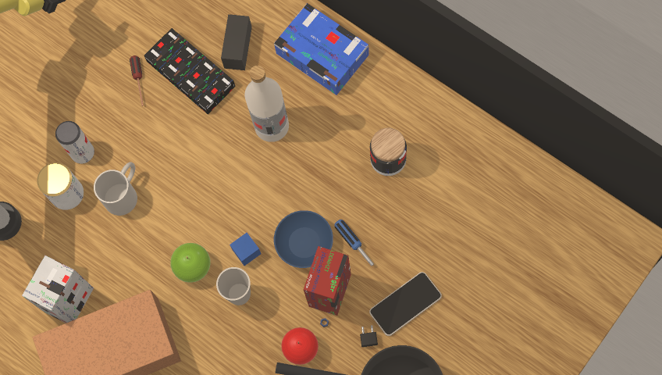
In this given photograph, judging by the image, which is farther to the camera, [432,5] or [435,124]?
[435,124]

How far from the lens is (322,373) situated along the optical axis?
239.8 cm

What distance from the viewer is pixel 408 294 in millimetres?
2540

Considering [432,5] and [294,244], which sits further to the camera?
[294,244]

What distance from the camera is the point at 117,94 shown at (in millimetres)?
2714

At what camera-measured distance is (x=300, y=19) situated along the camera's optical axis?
2.682 meters

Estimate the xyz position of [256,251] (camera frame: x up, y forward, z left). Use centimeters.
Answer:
(-13.3, 254.9, 15.6)

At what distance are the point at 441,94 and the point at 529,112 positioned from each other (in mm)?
234

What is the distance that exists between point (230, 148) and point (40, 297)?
53.0cm

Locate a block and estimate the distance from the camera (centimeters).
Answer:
(245, 249), 254.7 centimeters

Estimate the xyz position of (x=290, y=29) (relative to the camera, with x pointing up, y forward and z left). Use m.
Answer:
(0.347, 2.676, 0.088)

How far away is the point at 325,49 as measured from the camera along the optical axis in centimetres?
265.8

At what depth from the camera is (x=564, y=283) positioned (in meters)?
2.539

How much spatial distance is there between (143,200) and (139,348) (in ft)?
1.153

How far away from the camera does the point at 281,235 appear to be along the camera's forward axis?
8.467 feet

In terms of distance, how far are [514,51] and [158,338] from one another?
0.906 meters

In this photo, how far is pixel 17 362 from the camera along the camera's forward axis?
2544 millimetres

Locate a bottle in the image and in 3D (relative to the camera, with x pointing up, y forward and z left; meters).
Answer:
[266,106], at (0.164, 2.476, 0.131)
